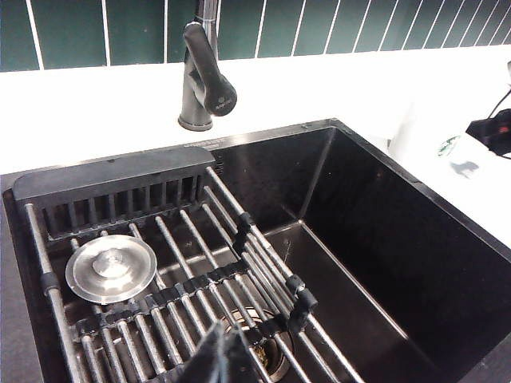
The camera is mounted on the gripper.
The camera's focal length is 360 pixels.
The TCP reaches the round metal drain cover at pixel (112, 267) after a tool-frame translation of 5.6 in to the left, 6.5 in down and 8.6 in forward.
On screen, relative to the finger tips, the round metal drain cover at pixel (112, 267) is higher.
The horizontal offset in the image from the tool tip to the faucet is 2.2 in to the left.
